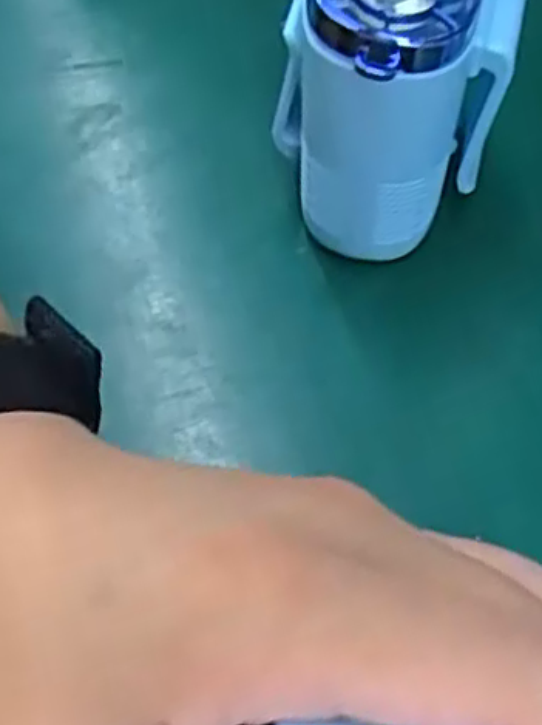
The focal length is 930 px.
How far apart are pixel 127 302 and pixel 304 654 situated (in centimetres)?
14.8

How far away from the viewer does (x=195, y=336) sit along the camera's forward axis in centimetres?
25.0

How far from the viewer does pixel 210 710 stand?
0.423ft

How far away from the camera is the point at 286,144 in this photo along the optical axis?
25.4cm

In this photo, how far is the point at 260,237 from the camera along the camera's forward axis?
263 mm

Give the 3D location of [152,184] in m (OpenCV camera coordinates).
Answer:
(-0.034, -0.051, 0.272)

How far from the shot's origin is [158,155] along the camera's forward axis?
279 millimetres

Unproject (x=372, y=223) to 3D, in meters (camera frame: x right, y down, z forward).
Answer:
(0.027, -0.036, 0.239)

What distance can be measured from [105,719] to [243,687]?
0.073 ft

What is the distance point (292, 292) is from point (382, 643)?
14.4 cm

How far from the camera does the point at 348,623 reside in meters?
0.127

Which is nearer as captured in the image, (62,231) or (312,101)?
(312,101)

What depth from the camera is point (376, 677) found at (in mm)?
123

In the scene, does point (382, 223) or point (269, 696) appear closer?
point (269, 696)

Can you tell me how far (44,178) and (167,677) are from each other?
7.11 inches

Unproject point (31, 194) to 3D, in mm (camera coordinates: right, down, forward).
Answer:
(-68, -48, 272)

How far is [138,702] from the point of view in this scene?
0.133 m

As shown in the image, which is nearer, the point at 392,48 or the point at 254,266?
the point at 392,48

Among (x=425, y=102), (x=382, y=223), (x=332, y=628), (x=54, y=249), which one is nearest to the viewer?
(x=332, y=628)

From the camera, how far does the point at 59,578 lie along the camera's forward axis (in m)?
0.145

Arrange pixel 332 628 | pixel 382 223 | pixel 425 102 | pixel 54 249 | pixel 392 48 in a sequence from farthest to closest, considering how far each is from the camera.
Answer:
pixel 54 249, pixel 382 223, pixel 425 102, pixel 392 48, pixel 332 628

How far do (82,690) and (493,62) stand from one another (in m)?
0.155

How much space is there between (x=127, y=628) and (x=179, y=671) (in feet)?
0.034
